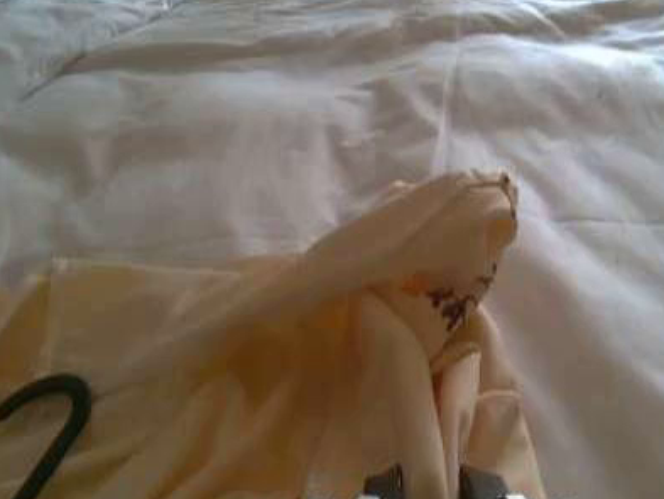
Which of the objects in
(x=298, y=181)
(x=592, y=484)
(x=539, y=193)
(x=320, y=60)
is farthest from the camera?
(x=320, y=60)

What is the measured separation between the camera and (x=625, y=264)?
32.5 centimetres

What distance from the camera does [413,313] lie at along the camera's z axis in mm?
263

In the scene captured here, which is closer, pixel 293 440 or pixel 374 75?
pixel 293 440

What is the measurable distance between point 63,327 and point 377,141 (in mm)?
288

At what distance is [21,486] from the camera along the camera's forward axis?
0.932 feet

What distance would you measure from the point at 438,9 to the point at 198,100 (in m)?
0.40

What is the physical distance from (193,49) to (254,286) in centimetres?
63.5

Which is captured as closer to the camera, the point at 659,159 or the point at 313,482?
the point at 313,482

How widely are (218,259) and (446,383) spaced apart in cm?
21.8

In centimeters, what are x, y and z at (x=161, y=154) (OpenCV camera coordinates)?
(-16.9, -7.0, 58.5)

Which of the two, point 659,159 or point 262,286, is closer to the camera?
point 262,286

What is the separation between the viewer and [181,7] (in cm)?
110.7

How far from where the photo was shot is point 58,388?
33.2 centimetres

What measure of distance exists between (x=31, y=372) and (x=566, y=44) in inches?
23.93

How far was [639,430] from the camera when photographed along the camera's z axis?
23.8 cm

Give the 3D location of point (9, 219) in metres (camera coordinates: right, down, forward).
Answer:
(-0.288, -0.019, 0.532)

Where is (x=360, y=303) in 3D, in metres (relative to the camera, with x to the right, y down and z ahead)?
(0.015, 0.021, 0.279)

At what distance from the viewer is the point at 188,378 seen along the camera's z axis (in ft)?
1.02

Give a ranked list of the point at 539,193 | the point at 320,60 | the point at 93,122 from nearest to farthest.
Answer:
the point at 539,193, the point at 93,122, the point at 320,60

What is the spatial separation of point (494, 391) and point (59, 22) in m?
0.93

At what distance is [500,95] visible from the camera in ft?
1.77

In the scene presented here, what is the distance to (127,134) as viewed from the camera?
0.64 metres
